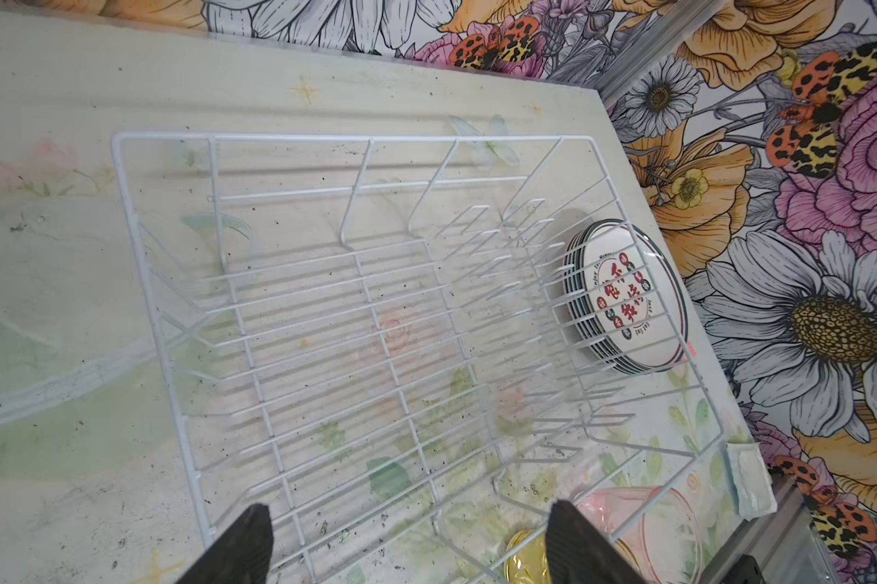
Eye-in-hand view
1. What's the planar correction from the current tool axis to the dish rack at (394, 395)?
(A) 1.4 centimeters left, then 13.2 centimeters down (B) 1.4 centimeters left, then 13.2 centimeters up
A
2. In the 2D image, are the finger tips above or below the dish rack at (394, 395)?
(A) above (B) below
B
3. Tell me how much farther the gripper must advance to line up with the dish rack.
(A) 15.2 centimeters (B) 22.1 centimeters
B
